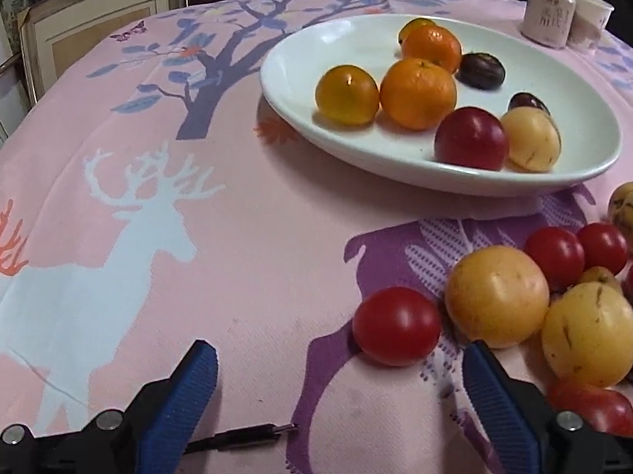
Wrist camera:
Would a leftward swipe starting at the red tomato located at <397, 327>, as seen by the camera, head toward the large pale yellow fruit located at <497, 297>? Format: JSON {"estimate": "no"}
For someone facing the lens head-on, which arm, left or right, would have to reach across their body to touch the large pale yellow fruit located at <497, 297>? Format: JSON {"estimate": "right"}
